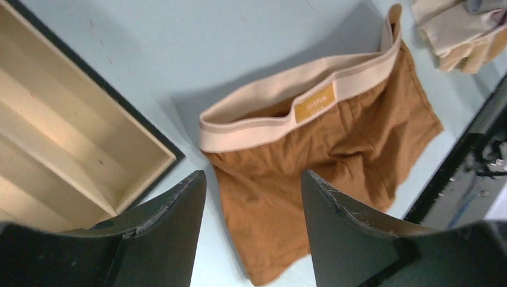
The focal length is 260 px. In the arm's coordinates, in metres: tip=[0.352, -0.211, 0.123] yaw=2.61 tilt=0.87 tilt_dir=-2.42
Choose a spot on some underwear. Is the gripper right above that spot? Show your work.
Underwear: at (336, 119)
Going straight down, the gripper lands at: (215, 157)
Gap right in the picture ~ 0.147 m
Gap up in the picture ~ 0.039 m
Picture right, in the arm's axes = (cos(yaw), sin(yaw)) = (cos(2.61), sin(2.61)) = (-0.862, 0.507)
Picture up, in the arm's axes = (-sin(yaw), cos(yaw)) = (-0.507, -0.862)
Move = gap right * picture right + gap up * picture up = 0.147 * (-0.862, 0.507) + 0.039 * (-0.507, -0.862) = (-0.146, 0.041) m
Goal = tip + move = (0.352, -0.211) + (-0.146, 0.041) = (0.206, -0.170) m
Length of the move = sqrt((-0.146)**2 + 0.041**2) = 0.152 m
Lined up (within 0.02 m)? 0.152 >= 0.02, so no
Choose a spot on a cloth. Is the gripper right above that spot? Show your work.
Cloth: at (461, 33)
Going straight down, the gripper lands at: (215, 157)
Gap right in the picture ~ 0.318 m
Gap up in the picture ~ 0.151 m
Picture right, in the arm's axes = (cos(yaw), sin(yaw)) = (cos(2.61), sin(2.61)) = (-0.862, 0.507)
Picture up, in the arm's axes = (-sin(yaw), cos(yaw)) = (-0.507, -0.862)
Move = gap right * picture right + gap up * picture up = 0.318 * (-0.862, 0.507) + 0.151 * (-0.507, -0.862) = (-0.351, 0.031) m
Goal = tip + move = (0.352, -0.211) + (-0.351, 0.031) = (0.001, -0.180) m
Length of the move = sqrt((-0.351)**2 + 0.031**2) = 0.352 m
Lined up (within 0.02 m)? 0.352 >= 0.02, so no
